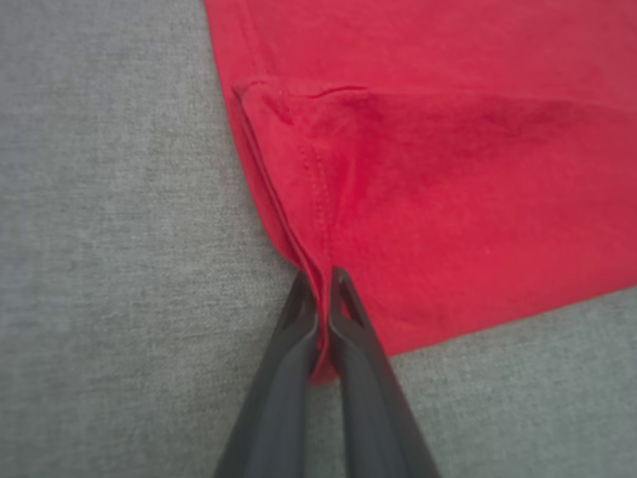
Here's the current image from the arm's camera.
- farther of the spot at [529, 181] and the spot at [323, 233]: spot at [529, 181]
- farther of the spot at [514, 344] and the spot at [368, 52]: spot at [368, 52]
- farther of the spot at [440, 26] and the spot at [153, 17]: spot at [440, 26]
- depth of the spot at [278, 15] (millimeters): 150
